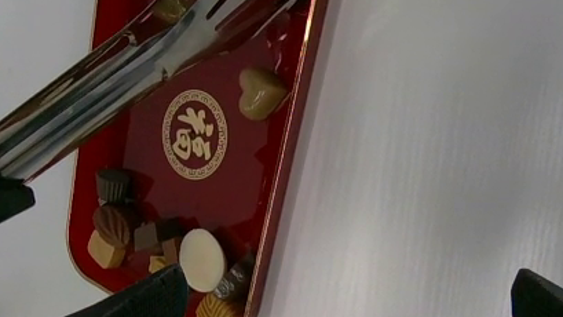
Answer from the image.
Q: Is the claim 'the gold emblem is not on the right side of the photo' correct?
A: yes
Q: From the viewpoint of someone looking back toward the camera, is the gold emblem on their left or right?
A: right
